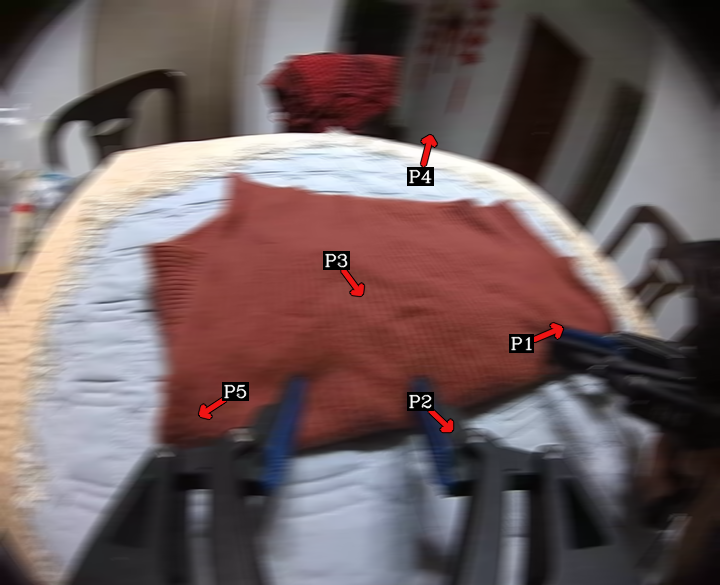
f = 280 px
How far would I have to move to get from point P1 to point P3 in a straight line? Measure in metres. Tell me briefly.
Straight-line distance, point P1 to point P3: 0.152 m.
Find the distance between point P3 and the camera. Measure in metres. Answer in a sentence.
From the viewpoint of this photo, point P3 is 0.155 m away.
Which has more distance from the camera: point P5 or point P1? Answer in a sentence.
Given point P1 and point P5, the farther one from the lens is point P1.
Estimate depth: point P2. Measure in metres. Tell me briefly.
Point P2 lies at roughly 0.081 m from the camera.
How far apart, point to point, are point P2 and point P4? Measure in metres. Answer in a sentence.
The straight-line distance between point P2 and point P4 is 3.040 m.
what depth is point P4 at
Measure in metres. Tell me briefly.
The camera is separated from point P4 by 2.398 m.
